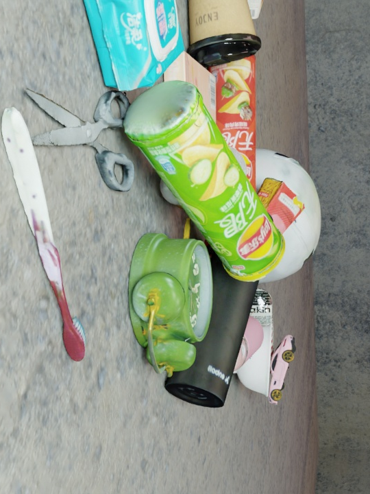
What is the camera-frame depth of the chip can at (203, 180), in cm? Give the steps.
Opposite edges: (147, 90), (269, 273)
Physical size parallel to the image plane ≈ 20.6 cm
Size in the image = √((269 − 147)² + (273 − 90)²) = 220 px
Focal length ≈ 630 px
Distance from the camera = focal length × physical size / size in the image = 630 × 20.6 / 220 = 59.0 cm
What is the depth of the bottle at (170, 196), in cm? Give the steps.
Opposite edges: (162, 197), (253, 161)
Physical size parallel to the image plane ≈ 11.2 cm
Size in the image = √((253 − 162)² + (197 − 161)²) = 98 px
Distance from the camera = focal length × physical size / size in the image = 630 × 11.2 / 98 = 72.0 cm
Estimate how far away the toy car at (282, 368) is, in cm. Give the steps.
Opposite edges: (291, 334), (269, 401)
Physical size parallel to the image plane ≈ 11.9 cm
Size in the image = √((291 − 269)² + (401 − 334)²) = 71 px
Distance from the camera = focal length × physical size / size in the image = 630 × 11.9 / 71 = 105.6 cm
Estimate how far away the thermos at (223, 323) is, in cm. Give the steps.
Opposite edges: (217, 256), (171, 394)
Physical size parallel to the image plane ≈ 17.1 cm
Size in the image = √((217 − 171)² + (394 − 256)²) = 145 px
Distance from the camera = focal length × physical size / size in the image = 630 × 17.1 / 145 = 74.3 cm
